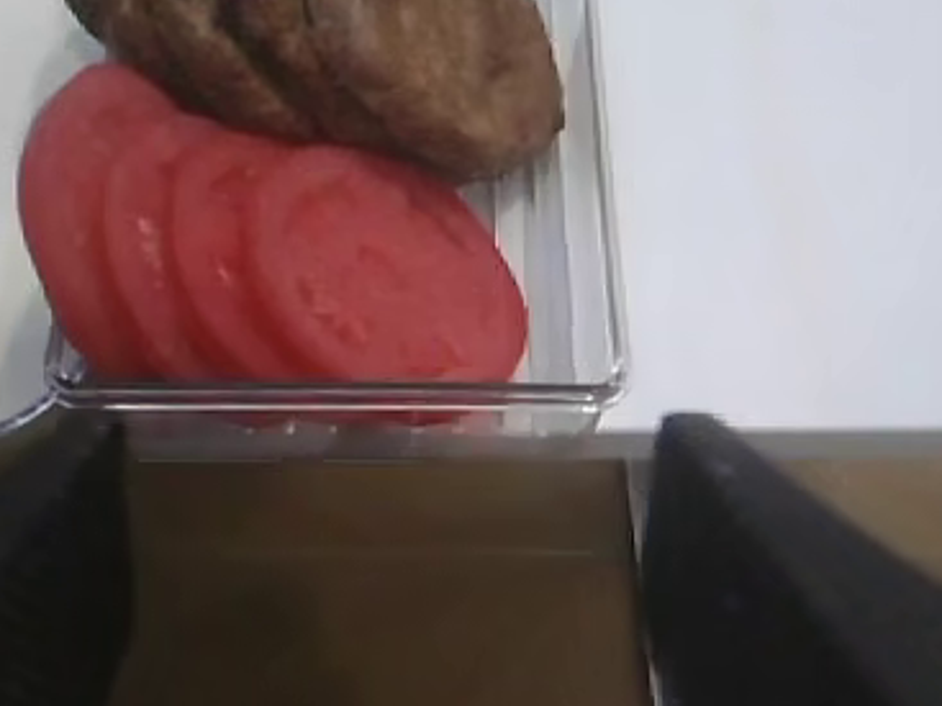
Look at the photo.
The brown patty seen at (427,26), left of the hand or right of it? Right.
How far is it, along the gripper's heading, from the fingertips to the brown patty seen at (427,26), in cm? Approximately 23.9 cm.
